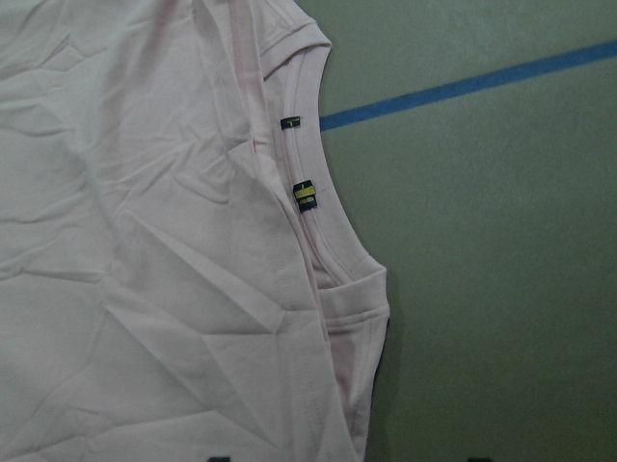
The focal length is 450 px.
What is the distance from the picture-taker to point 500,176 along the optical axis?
0.234 m

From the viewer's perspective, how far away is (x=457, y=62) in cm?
26.1

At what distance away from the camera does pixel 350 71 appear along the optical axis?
0.915ft

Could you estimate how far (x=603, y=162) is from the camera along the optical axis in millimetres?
222

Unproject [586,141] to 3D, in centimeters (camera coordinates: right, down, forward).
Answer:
(14.2, -4.5, 22.7)

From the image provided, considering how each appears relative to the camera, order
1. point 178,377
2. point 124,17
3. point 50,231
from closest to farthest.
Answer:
point 178,377 < point 50,231 < point 124,17

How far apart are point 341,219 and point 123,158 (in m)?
0.162

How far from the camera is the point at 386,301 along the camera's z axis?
22.9 centimetres

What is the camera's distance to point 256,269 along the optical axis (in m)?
0.254

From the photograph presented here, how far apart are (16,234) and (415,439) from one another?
0.956ft

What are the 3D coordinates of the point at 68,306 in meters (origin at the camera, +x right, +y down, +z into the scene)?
(-0.153, 0.049, 0.283)

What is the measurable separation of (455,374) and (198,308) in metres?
0.143

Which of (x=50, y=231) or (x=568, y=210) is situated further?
(x=50, y=231)

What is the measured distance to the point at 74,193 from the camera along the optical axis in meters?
0.309

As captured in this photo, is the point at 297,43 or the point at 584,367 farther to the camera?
the point at 297,43

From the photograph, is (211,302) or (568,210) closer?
(568,210)

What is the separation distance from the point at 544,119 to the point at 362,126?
9.7 cm

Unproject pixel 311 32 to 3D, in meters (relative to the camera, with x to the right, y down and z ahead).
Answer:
(0.001, -0.130, 0.294)

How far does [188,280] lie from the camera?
265 mm

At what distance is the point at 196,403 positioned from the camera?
0.792ft

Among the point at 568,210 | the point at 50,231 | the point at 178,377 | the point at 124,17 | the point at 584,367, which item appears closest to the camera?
the point at 584,367

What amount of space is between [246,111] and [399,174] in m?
0.108

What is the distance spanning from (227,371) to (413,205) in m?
0.135
